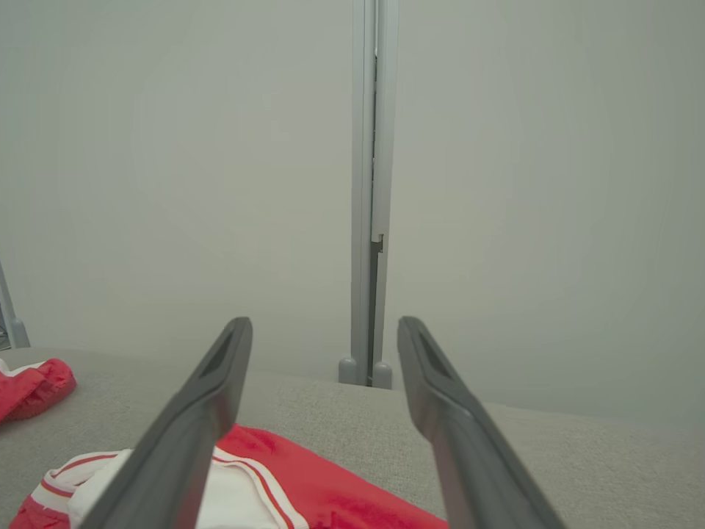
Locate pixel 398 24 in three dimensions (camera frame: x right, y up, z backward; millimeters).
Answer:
(71, 379, -608)

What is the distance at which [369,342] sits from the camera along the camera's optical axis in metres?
0.74

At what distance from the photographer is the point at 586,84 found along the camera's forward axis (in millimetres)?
573

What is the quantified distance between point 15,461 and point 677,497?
0.54 metres

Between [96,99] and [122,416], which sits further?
[96,99]

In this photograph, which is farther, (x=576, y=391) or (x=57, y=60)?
(x=57, y=60)

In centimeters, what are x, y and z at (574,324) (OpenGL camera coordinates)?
(37.2, -10.2, -63.5)

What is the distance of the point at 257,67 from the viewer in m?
0.66

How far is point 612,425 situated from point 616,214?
34.6cm

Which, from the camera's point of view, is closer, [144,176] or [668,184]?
[668,184]

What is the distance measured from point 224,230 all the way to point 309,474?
0.58 meters

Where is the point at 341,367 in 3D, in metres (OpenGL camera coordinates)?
(-0.024, -0.215, -0.743)

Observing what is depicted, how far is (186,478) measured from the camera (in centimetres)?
6.1

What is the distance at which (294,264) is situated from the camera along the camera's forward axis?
0.72 metres

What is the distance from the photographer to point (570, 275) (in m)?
0.62

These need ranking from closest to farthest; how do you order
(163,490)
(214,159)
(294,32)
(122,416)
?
(163,490)
(122,416)
(294,32)
(214,159)

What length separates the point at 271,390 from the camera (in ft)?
1.33

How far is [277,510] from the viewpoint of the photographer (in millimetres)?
209

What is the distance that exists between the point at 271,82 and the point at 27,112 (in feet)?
1.98

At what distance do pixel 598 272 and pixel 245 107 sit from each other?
0.67 metres

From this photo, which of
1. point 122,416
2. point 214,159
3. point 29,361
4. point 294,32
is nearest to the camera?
point 122,416

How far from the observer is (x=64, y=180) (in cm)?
78.7

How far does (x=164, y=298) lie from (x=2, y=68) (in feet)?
2.10
